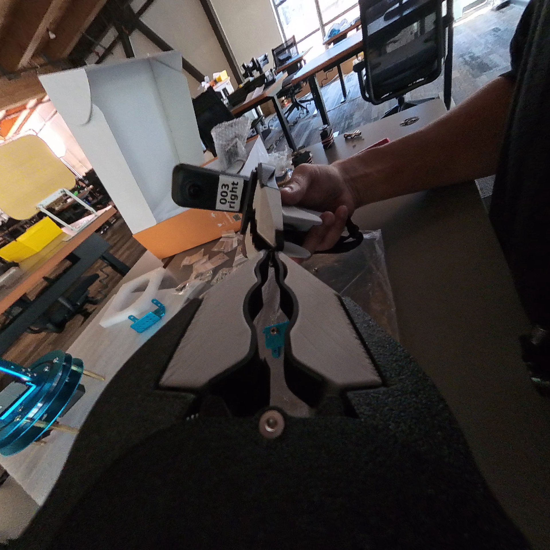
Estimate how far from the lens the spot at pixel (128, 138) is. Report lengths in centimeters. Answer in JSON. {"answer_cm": 50.8}
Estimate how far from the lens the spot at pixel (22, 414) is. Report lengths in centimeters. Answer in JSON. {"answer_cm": 26.8}
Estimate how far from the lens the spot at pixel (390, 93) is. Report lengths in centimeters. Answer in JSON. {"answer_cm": 178.9}
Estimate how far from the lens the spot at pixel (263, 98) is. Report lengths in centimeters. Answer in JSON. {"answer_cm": 215.0}
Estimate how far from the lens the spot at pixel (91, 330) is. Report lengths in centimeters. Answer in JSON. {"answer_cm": 49.2}
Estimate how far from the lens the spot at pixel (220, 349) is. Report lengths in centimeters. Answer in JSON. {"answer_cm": 7.3}
